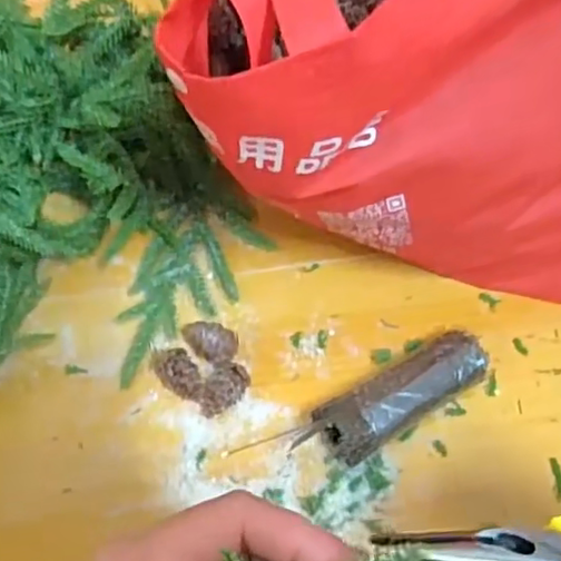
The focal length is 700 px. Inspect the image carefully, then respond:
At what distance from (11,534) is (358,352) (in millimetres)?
234

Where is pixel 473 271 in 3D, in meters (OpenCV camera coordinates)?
(0.123, -0.004, 0.458)

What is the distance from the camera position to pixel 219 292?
18.13 inches

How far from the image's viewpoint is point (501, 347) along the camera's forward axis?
456mm

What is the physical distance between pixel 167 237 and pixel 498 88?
22.8 centimetres

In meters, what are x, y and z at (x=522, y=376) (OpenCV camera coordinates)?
(0.152, 0.063, 0.444)

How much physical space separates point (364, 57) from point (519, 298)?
0.809 feet

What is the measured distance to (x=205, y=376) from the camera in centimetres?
42.5

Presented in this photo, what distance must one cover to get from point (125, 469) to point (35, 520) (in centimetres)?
5.7

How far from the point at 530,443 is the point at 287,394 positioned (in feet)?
0.491

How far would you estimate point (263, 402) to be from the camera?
42.5 cm

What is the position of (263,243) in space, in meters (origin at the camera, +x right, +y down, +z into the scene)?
(-0.013, -0.023, 0.486)

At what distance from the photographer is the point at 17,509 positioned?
1.253ft

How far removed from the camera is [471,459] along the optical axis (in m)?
0.414

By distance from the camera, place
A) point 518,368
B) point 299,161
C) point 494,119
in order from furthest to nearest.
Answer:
point 518,368 → point 494,119 → point 299,161

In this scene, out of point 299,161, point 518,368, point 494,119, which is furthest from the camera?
point 518,368

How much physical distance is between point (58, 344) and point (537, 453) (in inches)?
11.96

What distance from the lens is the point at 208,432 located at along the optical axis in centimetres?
41.0

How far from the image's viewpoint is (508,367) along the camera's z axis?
0.447 meters

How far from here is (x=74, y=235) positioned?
454 millimetres

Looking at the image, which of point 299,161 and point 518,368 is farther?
point 518,368
